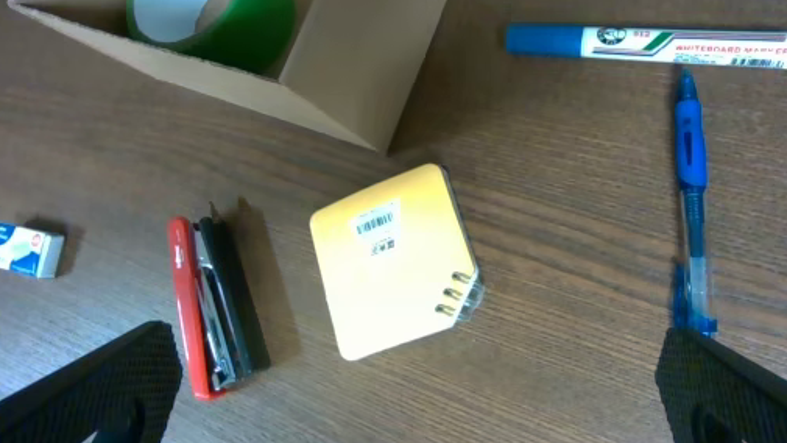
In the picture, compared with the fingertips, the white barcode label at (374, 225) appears higher.
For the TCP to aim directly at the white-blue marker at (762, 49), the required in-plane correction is 15.0 cm right and 2.5 cm up.
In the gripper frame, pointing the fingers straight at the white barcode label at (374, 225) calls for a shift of 2.5 cm left and 6.6 cm down.
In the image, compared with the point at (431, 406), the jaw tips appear higher.
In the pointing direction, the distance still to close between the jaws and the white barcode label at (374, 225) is 15.2 cm.
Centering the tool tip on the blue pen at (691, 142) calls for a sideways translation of 12.0 cm right.
